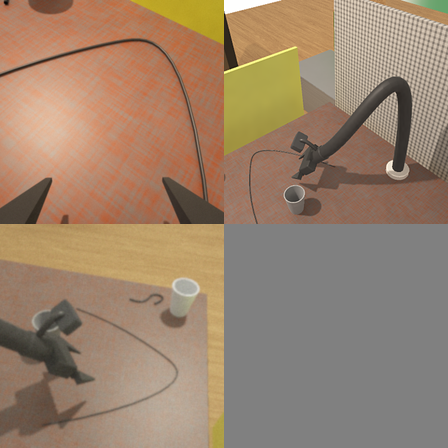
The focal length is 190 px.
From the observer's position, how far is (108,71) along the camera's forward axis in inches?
10.43

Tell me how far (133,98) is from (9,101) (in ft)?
0.493

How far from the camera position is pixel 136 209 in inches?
7.20

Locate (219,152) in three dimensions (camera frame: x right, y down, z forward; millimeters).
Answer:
(121, 45, 224)

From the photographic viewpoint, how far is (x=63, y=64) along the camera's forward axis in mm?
261

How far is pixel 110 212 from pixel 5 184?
10.1 centimetres

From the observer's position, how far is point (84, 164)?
0.647ft

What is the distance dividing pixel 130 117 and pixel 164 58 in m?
0.117

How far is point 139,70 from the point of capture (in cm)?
27.2

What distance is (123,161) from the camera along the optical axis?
204mm

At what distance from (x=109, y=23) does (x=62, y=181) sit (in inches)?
10.01

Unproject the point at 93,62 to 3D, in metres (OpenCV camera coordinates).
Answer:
(-0.025, -0.069, 0.270)

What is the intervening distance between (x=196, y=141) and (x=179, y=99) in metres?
0.059

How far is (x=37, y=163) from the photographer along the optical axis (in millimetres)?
192

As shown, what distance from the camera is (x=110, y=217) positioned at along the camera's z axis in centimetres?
17.7

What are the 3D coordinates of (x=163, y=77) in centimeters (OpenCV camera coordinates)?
(7.1, -4.8, 27.1)

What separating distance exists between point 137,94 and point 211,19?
0.476 m

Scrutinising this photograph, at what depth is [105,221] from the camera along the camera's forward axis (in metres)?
0.174
